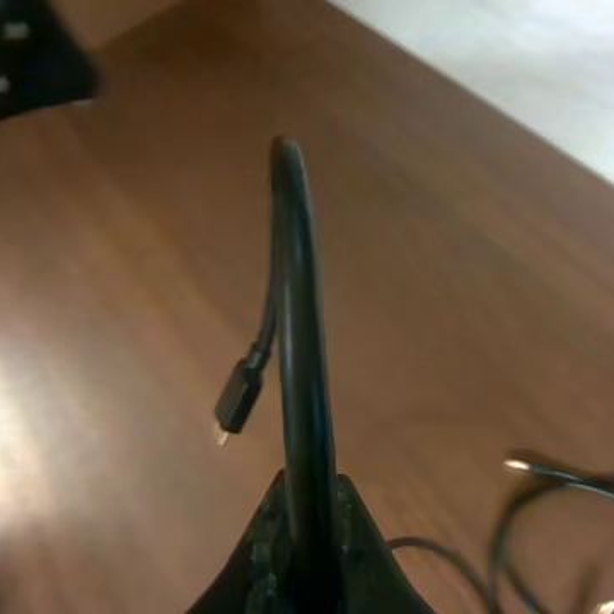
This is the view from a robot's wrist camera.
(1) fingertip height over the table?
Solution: about 395 millimetres
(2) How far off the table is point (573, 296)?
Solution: about 0 millimetres
